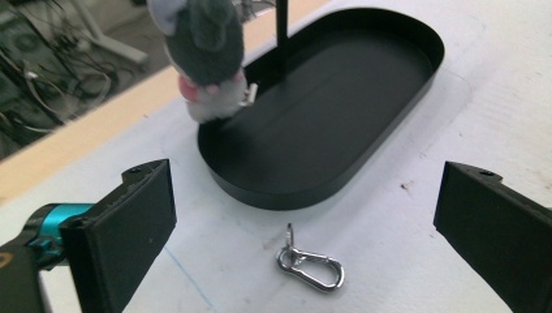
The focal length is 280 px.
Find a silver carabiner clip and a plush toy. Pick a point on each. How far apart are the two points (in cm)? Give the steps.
Silver carabiner clip: pixel (290, 257), depth ≈ 20.6 cm
Plush toy: pixel (198, 22), depth ≈ 16.5 cm
Difference in the image plane ≈ 16.2 cm
Depth difference = 20.6 − 16.5 = 4.1 cm
Distance = √(difference in the image plane² + depth difference²) = √(16.2² + 4.1²) = 16.7 cm
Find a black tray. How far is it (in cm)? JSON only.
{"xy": [344, 76], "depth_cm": 32.2}
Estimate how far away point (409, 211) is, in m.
0.22
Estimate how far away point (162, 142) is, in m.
0.28
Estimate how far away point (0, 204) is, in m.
0.28
